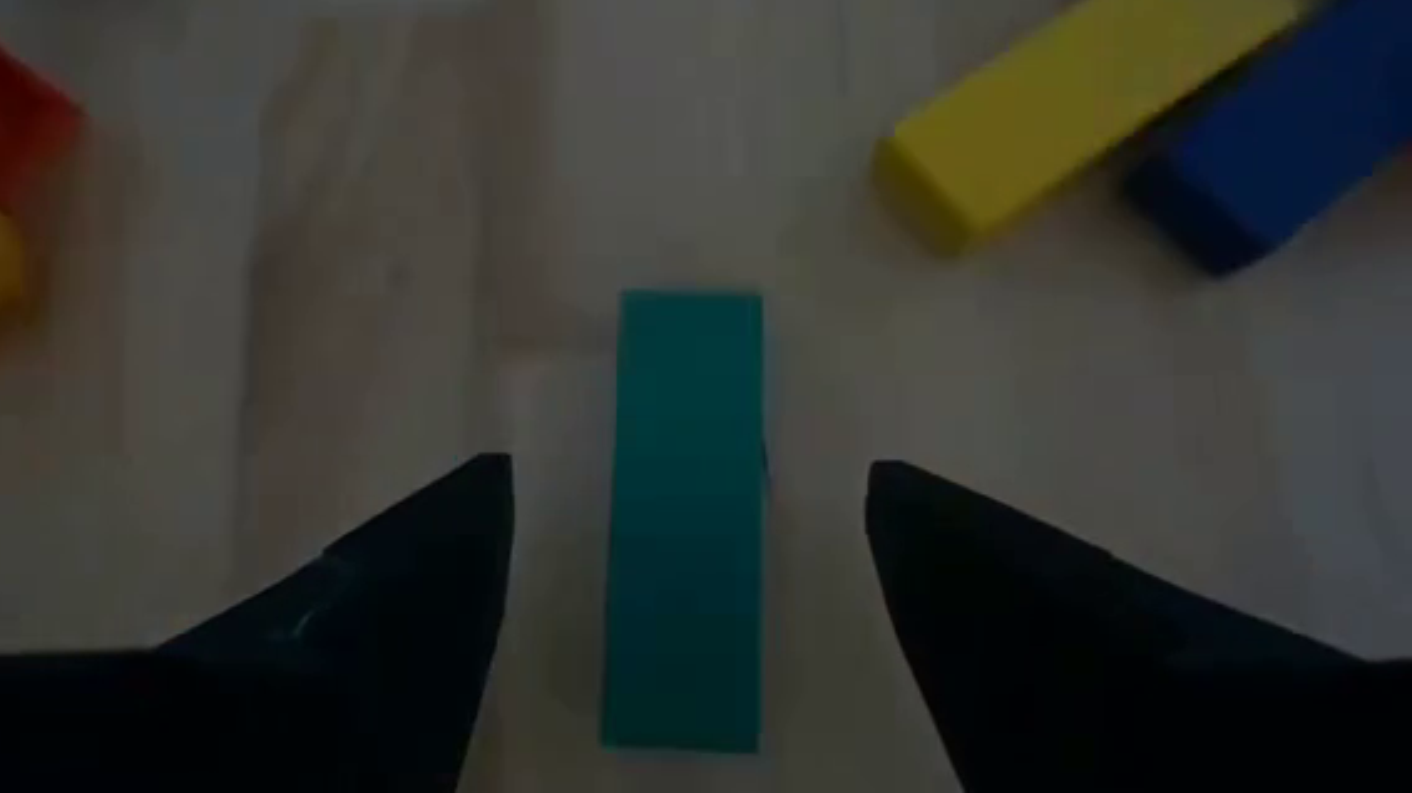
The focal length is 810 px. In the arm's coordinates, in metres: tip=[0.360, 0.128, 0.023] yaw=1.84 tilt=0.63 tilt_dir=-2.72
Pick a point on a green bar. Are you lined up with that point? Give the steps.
Green bar: at (687, 508)
Spot straight below the gripper: (702, 495)
Error right in the image ≈ -0.002 m
Error up in the image ≈ -0.001 m
Image right, in the arm's axes = (cos(yaw), sin(yaw)) = (cos(1.84), sin(1.84)) = (-0.266, 0.964)
Image up, in the arm's axes = (-sin(yaw), cos(yaw)) = (-0.964, -0.266)
Move = error right × image right + error up × image up = -0.002 × (-0.266, 0.964) + (-0.001) × (-0.964, -0.266) = (0.001, -0.002) m
New position = tip + move = (0.360, 0.128) + (0.001, -0.002) = (0.361, 0.126) m
Length of the move = √(0.001² + (-0.002)²) = 0.002 m
Lined up (within 0.02 m)? 0.002 < 0.02, so yes
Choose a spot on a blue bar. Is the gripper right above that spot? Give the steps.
Blue bar: at (1281, 120)
Spot straight below the gripper: (702, 495)
Error right in the image ≈ 0.101 m
Error up in the image ≈ 0.065 m
Image right, in the arm's axes = (cos(yaw), sin(yaw)) = (cos(1.84), sin(1.84)) = (-0.266, 0.964)
Image up, in the arm's axes = (-sin(yaw), cos(yaw)) = (-0.964, -0.266)
Move = error right × image right + error up × image up = 0.101 × (-0.266, 0.964) + 0.065 × (-0.964, -0.266) = (-0.090, 0.080) m
New position = tip + move = (0.360, 0.128) + (-0.090, 0.080) = (0.270, 0.208) m
Length of the move = √((-0.090)² + 0.080²) = 0.120 m
Lined up (within 0.02 m)? 0.120 ≥ 0.02, so no
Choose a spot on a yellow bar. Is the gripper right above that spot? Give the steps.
Yellow bar: at (1077, 80)
Spot straight below the gripper: (702, 495)
Error right in the image ≈ 0.068 m
Error up in the image ≈ 0.073 m
Image right, in the arm's axes = (cos(yaw), sin(yaw)) = (cos(1.84), sin(1.84)) = (-0.266, 0.964)
Image up, in the arm's axes = (-sin(yaw), cos(yaw)) = (-0.964, -0.266)
Move = error right × image right + error up × image up = 0.068 × (-0.266, 0.964) + 0.073 × (-0.964, -0.266) = (-0.088, 0.046) m
New position = tip + move = (0.360, 0.128) + (-0.088, 0.046) = (0.272, 0.174) m
Length of the move = √((-0.088)² + 0.046²) = 0.099 m
Lined up (within 0.02 m)? 0.099 ≥ 0.02, so no
